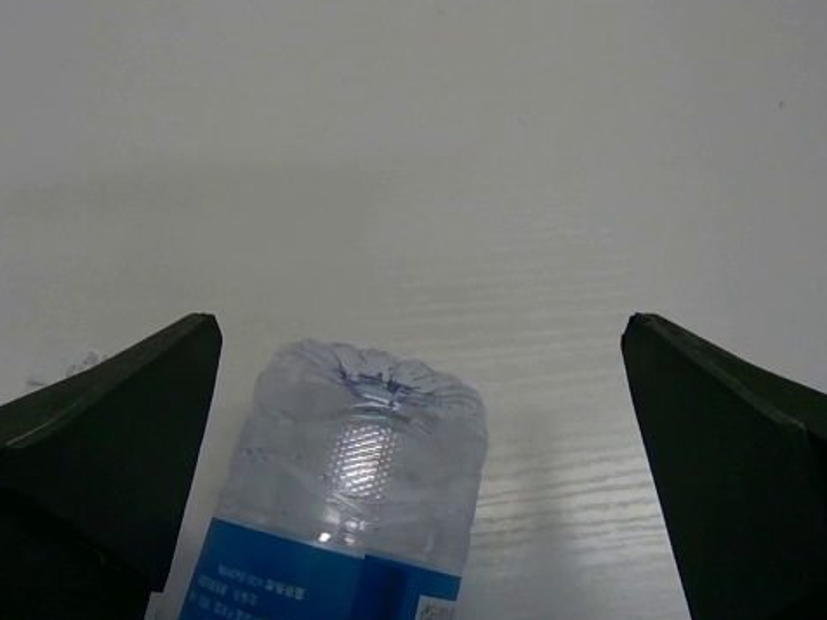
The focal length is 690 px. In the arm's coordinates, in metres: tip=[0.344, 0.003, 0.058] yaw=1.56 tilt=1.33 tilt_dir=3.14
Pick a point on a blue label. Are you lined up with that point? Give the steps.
Blue label: at (264, 589)
Where the gripper would land if lowered straight down: (424, 368)
Offset right in the picture ~ -0.031 m
Offset up in the picture ~ -0.049 m
Picture right, in the arm's axes = (cos(yaw), sin(yaw)) = (cos(1.56), sin(1.56)) = (0.011, 1.000)
Picture up, in the arm's axes = (-sin(yaw), cos(yaw)) = (-1.000, 0.011)
Move = offset right * picture right + offset up * picture up = -0.031 * (0.011, 1.000) + (-0.049) * (-1.000, 0.011) = (0.049, -0.032) m
Goal = tip + move = (0.344, 0.003) + (0.049, -0.032) = (0.393, -0.029) m
Length of the move = sqrt(0.049**2 + (-0.032)**2) = 0.059 m
Lined up (within 0.02 m)? 0.059 >= 0.02, so no
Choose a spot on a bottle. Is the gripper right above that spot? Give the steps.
Bottle: at (337, 542)
Where the gripper would land if lowered straight down: (424, 368)
Offset right in the picture ~ -0.018 m
Offset up in the picture ~ -0.040 m
Picture right, in the arm's axes = (cos(yaw), sin(yaw)) = (cos(1.56), sin(1.56)) = (0.011, 1.000)
Picture up, in the arm's axes = (-sin(yaw), cos(yaw)) = (-1.000, 0.011)
Move = offset right * picture right + offset up * picture up = -0.018 * (0.011, 1.000) + (-0.040) * (-1.000, 0.011) = (0.040, -0.018) m
Goal = tip + move = (0.344, 0.003) + (0.040, -0.018) = (0.384, -0.015) m
Length of the move = sqrt(0.040**2 + (-0.018)**2) = 0.044 m
Lined up (within 0.02 m)? 0.044 >= 0.02, so no
